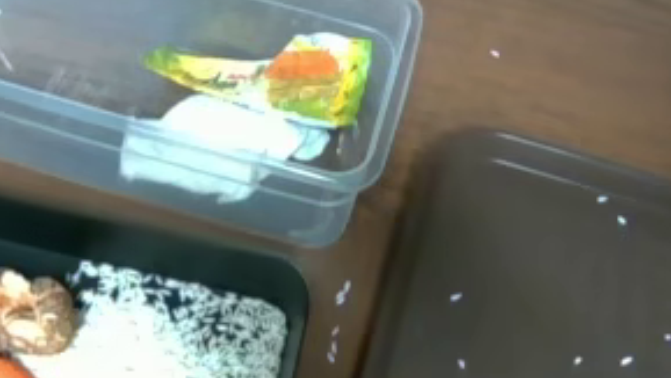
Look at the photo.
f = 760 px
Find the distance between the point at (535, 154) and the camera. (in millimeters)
Around 478 mm.
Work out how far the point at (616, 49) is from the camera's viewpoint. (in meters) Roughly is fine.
Roughly 0.54 m.
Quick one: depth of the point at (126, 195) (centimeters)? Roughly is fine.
Around 44 cm.
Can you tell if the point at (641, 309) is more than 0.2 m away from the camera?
Yes
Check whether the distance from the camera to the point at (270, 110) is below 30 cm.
No
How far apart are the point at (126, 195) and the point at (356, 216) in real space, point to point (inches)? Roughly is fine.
About 5 in.
